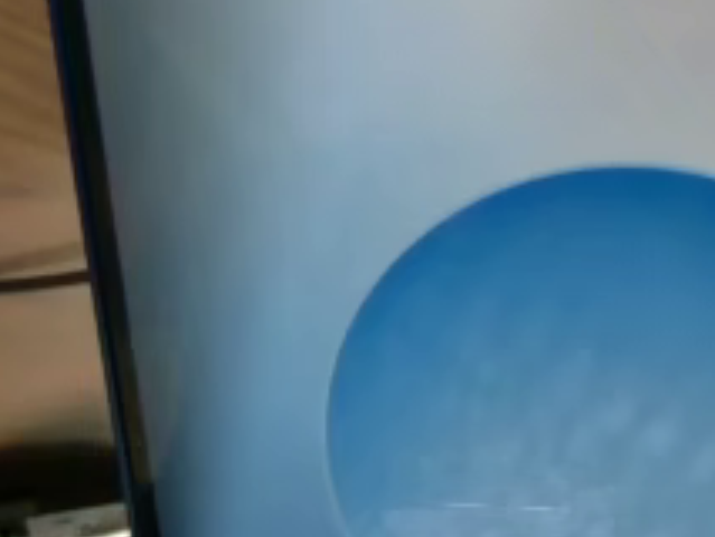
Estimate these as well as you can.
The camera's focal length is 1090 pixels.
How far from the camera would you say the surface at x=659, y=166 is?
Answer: 6.9 cm
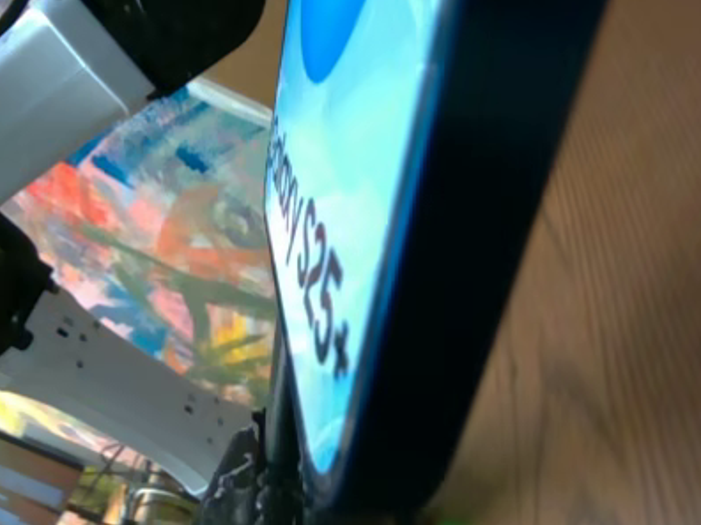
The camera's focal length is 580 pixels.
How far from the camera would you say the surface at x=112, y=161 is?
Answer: 96.6 cm
